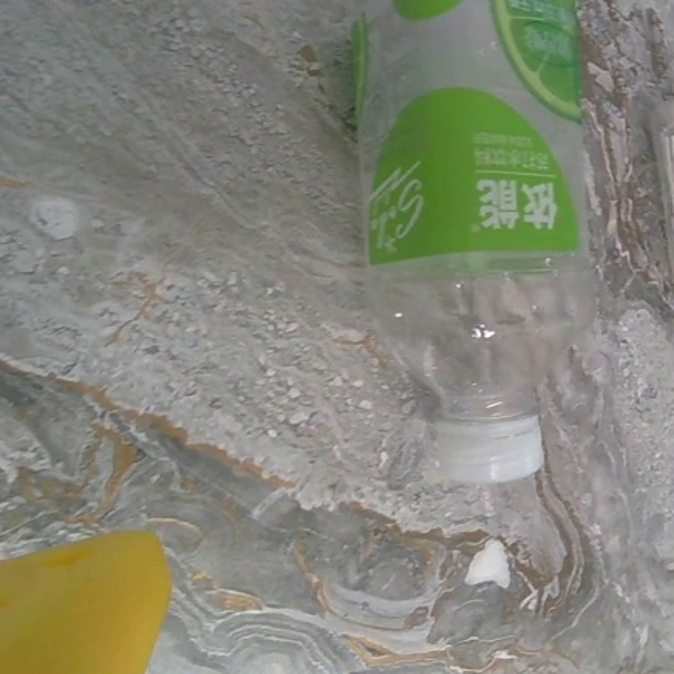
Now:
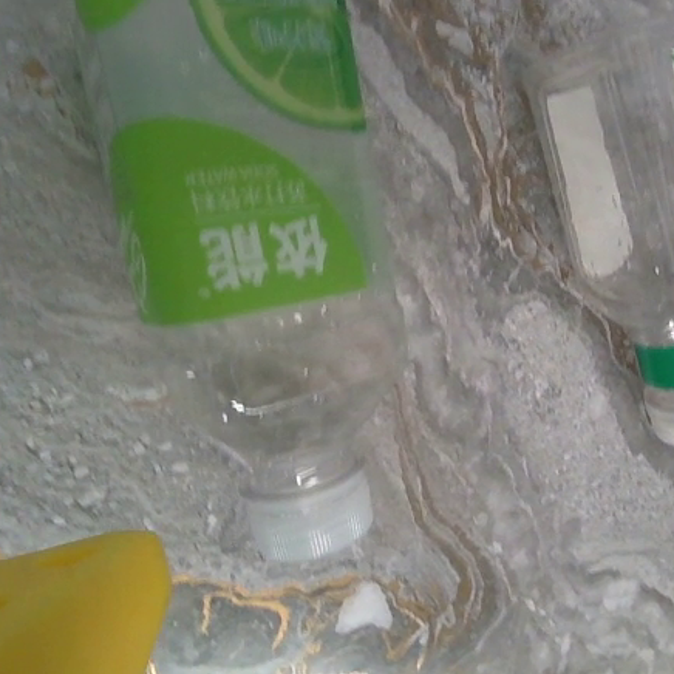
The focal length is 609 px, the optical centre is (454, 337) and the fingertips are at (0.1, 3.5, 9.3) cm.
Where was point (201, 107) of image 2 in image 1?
[487, 84]
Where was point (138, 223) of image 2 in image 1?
[423, 170]
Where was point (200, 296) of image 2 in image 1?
[471, 230]
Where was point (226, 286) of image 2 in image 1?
[490, 226]
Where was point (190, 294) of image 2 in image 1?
[464, 227]
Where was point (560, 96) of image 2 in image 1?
out of view
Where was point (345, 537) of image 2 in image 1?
[518, 470]
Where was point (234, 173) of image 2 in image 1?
[505, 139]
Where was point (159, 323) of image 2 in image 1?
[416, 256]
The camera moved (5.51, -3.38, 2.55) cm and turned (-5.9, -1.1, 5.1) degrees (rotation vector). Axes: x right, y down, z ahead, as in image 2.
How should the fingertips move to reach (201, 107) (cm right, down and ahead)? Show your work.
Same point in image 1: (487, 84)
Lens distortion: small
With the camera's turn undone = (487, 84) rotated by (5.9, 1.1, -5.1) degrees = (474, 4)
Disparity in x = 474 − 201 = 273 px
Pixels from centre = 474 − 454 = 20 px
Depth = (focal length × move right − pixels from centre × move ahead) ÷ disparity = (609 × 5.51 − 20 × 2.55) ÷ 273 = (3355.59 − 51) ÷ 273 = 3304.59 ÷ 273 = 12.1 cm
Right of the camera = (x − centre x) × depth ÷ focal length = (201 − 454) × 12.1 ÷ 609 = -5.0 cm
Down from the camera = (y − centre y) × depth ÷ focal length = (107 − 337) × 12.1 ÷ 609 = -4.6 cm
Offset = (right, down, depth) − fingertips = (-5.0, -4.6, 12.1) − (0.1, 3.5, 9.3) = (-5.1, -8.1, 2.8) cm
If I closed now, would that point be between the fingertips? no
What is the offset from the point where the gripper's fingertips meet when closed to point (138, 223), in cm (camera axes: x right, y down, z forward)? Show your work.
Same point in image 1: (423, 170)
Lens distortion: small
With the camera's turn undone = (423, 170) rotated by (5.9, 1.1, -5.1) degrees = (416, 104)
Disparity in x = 416 − 138 = 278 px
Pixels from centre = 416 − 454 = -38 px
Depth = (focal length × move right − pixels from centre × move ahead) ÷ disparity = (609 × 5.51 − (-38) × 2.55) ÷ 278 = (3355.59 − (-96.9)) ÷ 278 = 3452.49 ÷ 278 = 12.4 cm
Right of the camera = (x − centre x) × depth ÷ focal length = (138 − 454) × 12.4 ÷ 609 = -6.4 cm
Down from the camera = (y − centre y) × depth ÷ focal length = (223 − 337) × 12.4 ÷ 609 = -2.3 cm
Offset = (right, down, depth) − fingertips = (-6.4, -2.3, 12.4) − (0.1, 3.5, 9.3) = (-6.5, -5.8, 3.1) cm
If I closed now, would that point be between the fingertips? no
